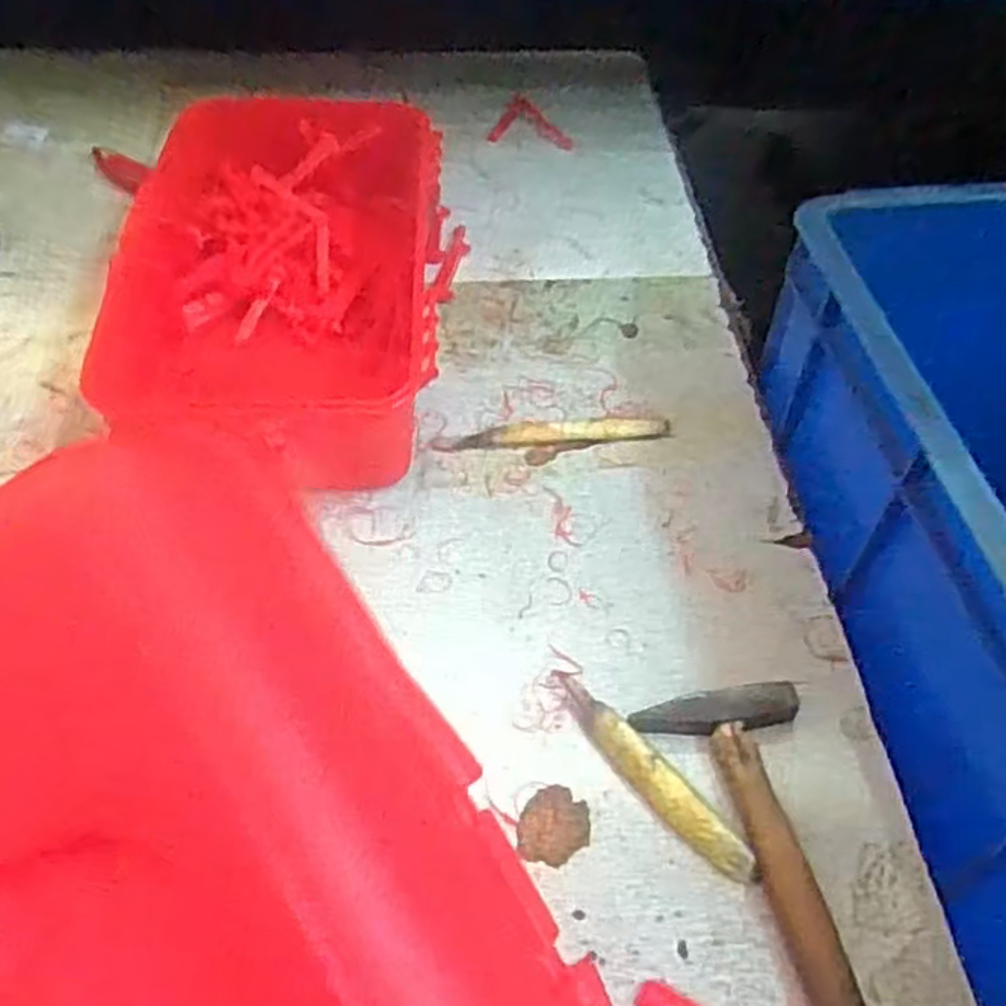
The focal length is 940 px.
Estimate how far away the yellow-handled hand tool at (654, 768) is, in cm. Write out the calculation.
Edges: (554, 678), (755, 879)
True size parallel to the image plane ≈ 14.6 cm
Size in the image = √((755 − 554)² + (879 − 678)²) = 284 px
Distance = focal length × true size / size in the image = 940 × 14.6 / 284 = 48.3 cm
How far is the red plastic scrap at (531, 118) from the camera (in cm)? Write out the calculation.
Edges: (487, 135), (573, 144)
True size parallel to the image plane ≈ 8.3 cm
Size in the image = √((573 − 487)² + (144 − 135)²) = 86 px
Distance = focal length × true size / size in the image = 940 × 8.3 / 86 = 90.7 cm
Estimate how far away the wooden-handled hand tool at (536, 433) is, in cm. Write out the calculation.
Edges: (431, 441), (670, 428)
True size parallel to the image plane ≈ 16.2 cm
Size in the image = √((670 − 431)² + (441 − 428)²) = 239 px
Distance = focal length × true size / size in the image = 940 × 16.2 / 239 = 63.7 cm
